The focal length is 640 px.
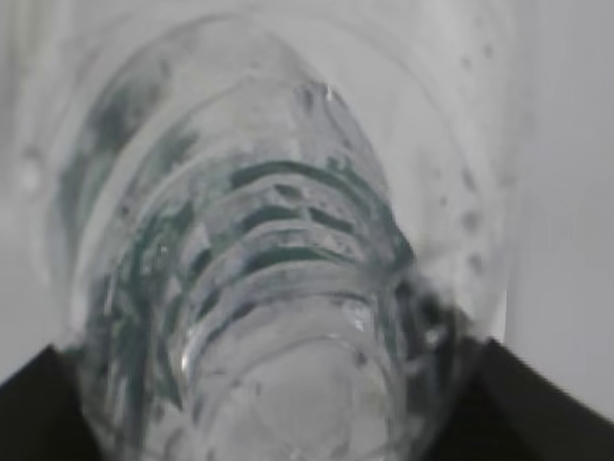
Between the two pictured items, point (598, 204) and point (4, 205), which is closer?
point (4, 205)

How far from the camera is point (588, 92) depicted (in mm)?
441

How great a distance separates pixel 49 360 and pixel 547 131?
1.407 ft

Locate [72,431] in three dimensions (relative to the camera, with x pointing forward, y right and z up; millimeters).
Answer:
(78, -28, -24)

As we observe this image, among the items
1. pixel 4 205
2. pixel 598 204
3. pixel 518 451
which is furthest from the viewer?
pixel 598 204

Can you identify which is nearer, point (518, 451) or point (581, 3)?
point (518, 451)

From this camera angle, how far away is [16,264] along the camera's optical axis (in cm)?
21.4

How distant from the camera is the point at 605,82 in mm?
434

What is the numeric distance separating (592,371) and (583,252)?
0.073 m

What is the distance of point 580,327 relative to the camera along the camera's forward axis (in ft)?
1.389

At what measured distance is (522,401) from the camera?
0.265ft

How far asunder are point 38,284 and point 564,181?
1.152 feet

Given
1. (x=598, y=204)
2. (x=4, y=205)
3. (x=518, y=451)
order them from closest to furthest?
1. (x=518, y=451)
2. (x=4, y=205)
3. (x=598, y=204)

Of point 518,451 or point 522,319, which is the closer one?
point 518,451

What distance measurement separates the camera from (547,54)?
464mm

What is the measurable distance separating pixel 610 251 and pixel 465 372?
0.370m

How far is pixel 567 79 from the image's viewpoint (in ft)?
1.483

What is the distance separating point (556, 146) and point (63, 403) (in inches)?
16.92

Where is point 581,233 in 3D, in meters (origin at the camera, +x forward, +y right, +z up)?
(0.431, 0.178, -0.001)

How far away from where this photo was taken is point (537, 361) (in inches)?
17.31

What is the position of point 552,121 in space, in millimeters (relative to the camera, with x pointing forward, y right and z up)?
(454, 170, 76)

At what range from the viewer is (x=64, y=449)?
2.98 inches

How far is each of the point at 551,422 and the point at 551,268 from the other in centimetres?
38.9
